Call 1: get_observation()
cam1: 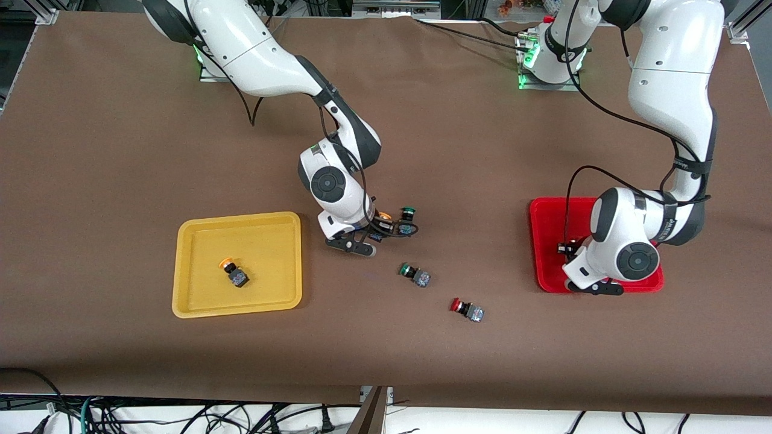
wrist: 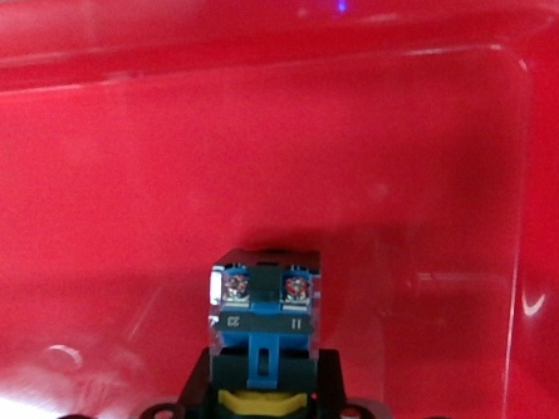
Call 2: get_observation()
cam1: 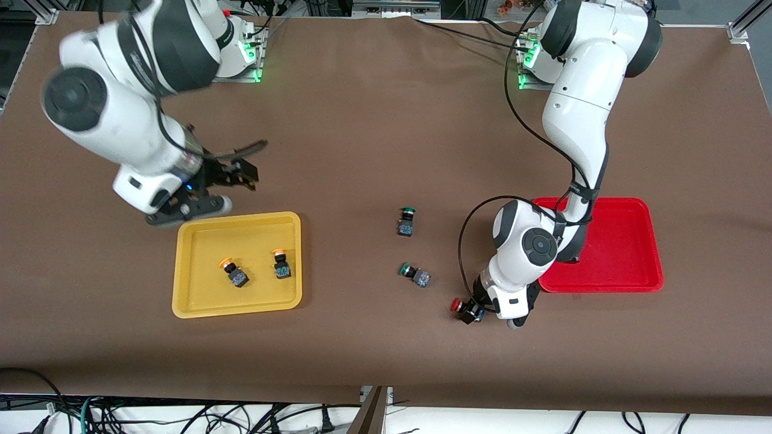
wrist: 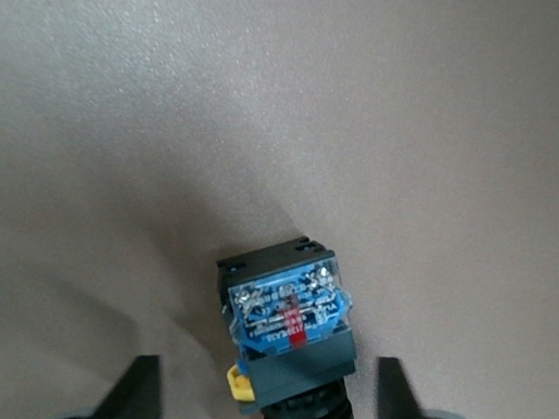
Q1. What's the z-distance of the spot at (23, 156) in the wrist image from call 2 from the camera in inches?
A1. 5.5

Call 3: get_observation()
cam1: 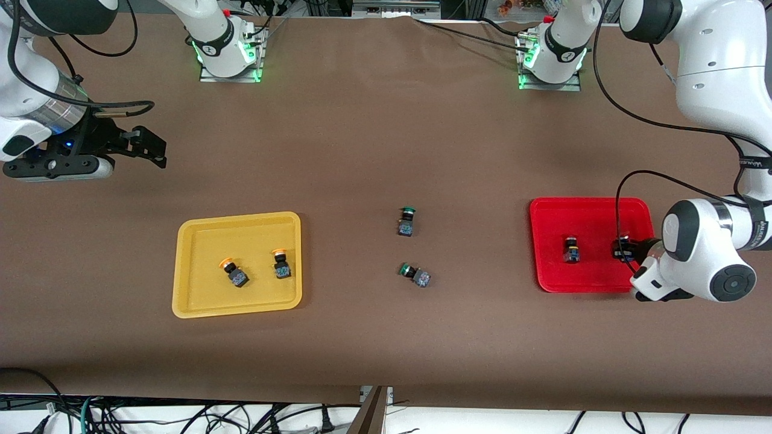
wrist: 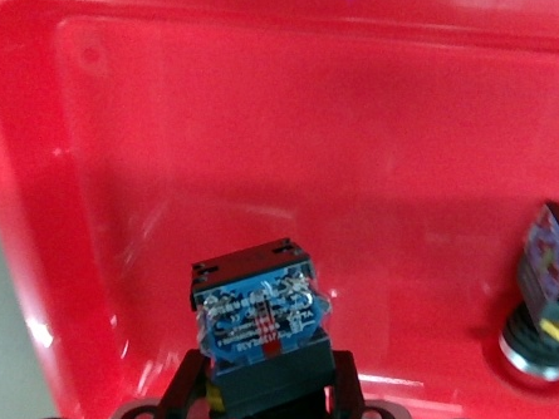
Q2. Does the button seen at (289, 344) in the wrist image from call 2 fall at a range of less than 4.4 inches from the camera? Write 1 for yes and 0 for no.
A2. 0

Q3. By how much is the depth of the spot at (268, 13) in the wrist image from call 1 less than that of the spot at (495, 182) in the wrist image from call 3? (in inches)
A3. 2.8

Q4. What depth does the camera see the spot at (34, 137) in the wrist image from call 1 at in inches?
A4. 6.4

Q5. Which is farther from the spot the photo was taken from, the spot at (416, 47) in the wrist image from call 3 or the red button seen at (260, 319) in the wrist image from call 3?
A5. spot at (416, 47) in the wrist image from call 3

